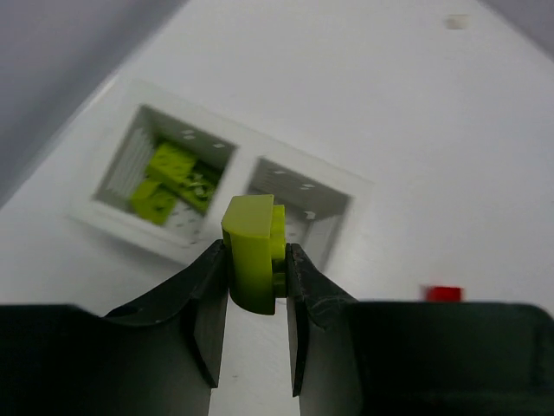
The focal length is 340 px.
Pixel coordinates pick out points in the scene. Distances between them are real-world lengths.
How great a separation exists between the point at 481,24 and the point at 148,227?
0.495 meters

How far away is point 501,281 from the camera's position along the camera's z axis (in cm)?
40.7

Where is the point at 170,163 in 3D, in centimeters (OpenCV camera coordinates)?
(-8.8, -4.2, 29.7)

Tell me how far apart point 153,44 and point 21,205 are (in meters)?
0.221

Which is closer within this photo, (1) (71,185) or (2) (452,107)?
(1) (71,185)

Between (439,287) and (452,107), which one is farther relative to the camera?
(452,107)

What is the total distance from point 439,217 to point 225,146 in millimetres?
285

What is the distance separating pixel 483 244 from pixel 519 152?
133 millimetres

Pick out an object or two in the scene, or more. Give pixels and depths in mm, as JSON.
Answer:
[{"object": "white two-compartment box", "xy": [245, 144], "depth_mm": 246}, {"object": "red lego", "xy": [445, 293], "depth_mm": 370}, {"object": "lime green lego", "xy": [248, 231], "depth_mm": 123}]

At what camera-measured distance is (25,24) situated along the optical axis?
0.284 m

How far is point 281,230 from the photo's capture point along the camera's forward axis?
5.17 inches

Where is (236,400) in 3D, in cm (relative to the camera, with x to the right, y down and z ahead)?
(-3.5, 19.4, 34.6)

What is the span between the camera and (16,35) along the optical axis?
283 mm

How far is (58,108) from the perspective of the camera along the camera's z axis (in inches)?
14.33

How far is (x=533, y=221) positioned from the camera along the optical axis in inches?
16.65

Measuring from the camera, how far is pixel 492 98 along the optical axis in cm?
43.5

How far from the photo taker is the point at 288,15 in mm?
407
